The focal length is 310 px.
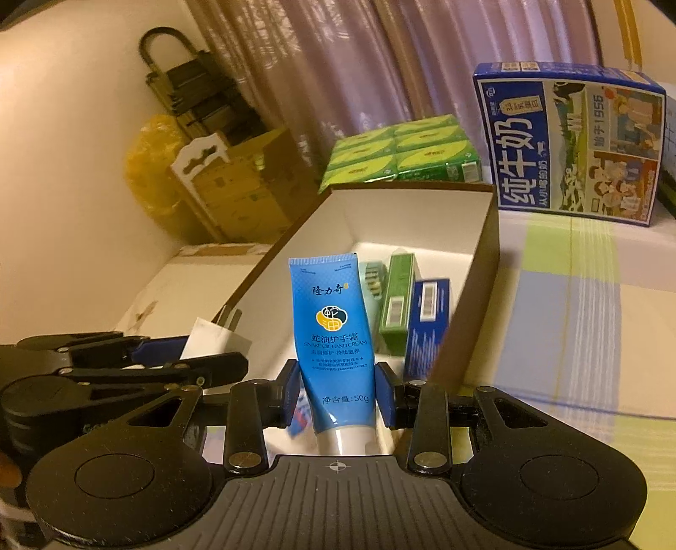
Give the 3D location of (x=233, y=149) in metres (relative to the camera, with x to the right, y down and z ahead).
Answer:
(-0.482, -0.663, 1.308)

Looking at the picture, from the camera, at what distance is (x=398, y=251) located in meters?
0.47

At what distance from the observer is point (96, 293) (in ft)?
4.02

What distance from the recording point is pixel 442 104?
3.797 feet

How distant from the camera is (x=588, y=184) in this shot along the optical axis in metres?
0.33

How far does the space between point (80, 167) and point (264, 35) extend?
43.81 inches

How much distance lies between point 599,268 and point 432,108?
1.17m

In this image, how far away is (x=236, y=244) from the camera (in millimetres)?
1298

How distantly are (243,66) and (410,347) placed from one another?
1852mm

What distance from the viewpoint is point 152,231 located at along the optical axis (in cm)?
141.6

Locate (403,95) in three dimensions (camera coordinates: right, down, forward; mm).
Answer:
(304, -897, 1215)

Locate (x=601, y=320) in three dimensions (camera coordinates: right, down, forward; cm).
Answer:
(30.6, 3.1, 27.0)

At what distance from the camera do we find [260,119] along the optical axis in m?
1.69

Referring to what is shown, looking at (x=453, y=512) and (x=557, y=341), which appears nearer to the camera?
(x=453, y=512)

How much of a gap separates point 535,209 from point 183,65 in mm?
1862

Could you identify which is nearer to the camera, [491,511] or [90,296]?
[491,511]

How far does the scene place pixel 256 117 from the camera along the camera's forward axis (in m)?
1.67

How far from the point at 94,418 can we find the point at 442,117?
691 mm

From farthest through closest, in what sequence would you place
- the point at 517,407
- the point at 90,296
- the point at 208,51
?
the point at 208,51
the point at 90,296
the point at 517,407

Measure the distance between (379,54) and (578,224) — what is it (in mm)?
1228

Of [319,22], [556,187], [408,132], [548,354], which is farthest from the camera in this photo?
[319,22]

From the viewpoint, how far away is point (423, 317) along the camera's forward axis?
299 mm

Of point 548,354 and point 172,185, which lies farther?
point 172,185
